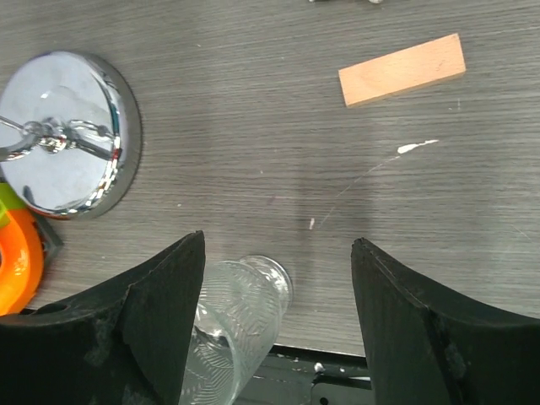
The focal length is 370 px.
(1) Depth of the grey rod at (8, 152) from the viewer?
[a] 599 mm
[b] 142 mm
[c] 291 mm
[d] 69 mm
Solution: c
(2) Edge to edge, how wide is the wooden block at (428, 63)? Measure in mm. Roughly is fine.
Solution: 26 mm
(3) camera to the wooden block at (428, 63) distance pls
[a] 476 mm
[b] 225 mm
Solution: b
